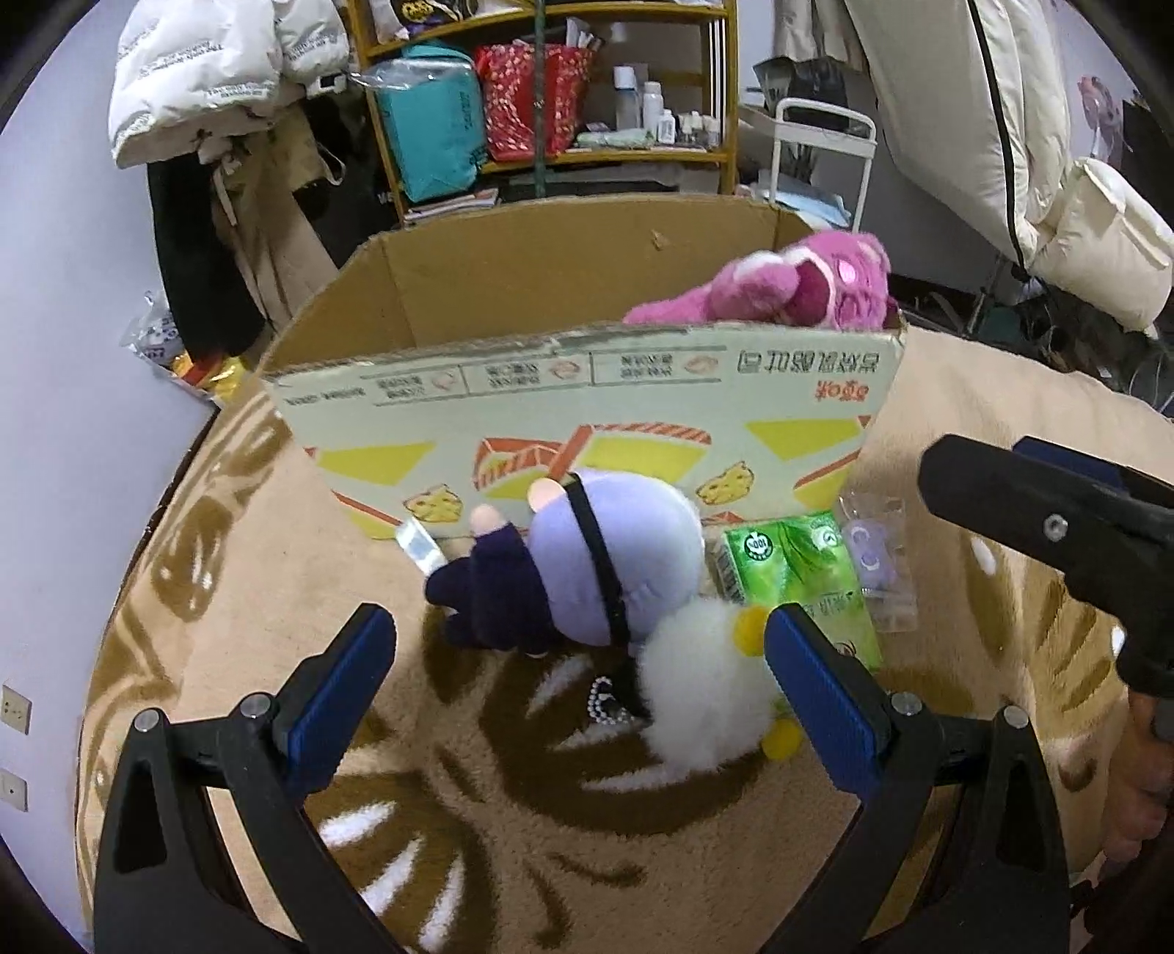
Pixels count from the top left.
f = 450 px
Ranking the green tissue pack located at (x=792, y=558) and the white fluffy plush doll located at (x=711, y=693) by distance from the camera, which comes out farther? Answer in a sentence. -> Comparing how far the green tissue pack located at (x=792, y=558) and the white fluffy plush doll located at (x=711, y=693) are from the camera, the farther is the green tissue pack.
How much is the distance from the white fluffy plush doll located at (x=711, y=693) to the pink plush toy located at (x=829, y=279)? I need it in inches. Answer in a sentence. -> The white fluffy plush doll located at (x=711, y=693) and the pink plush toy located at (x=829, y=279) are 5.6in apart.
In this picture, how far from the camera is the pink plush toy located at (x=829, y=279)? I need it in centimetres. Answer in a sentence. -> In this image, the depth of the pink plush toy located at (x=829, y=279) is roughly 12.8cm.
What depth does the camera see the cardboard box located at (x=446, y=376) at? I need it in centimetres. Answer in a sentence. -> The cardboard box located at (x=446, y=376) lies at roughly 13.6cm from the camera.
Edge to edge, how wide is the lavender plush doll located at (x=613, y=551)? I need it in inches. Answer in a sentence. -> Side to side, the width of the lavender plush doll located at (x=613, y=551) is about 2.2in.
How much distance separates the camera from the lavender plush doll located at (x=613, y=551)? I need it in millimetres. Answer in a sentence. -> Along the camera's viewing axis, the lavender plush doll located at (x=613, y=551) is 147mm out.
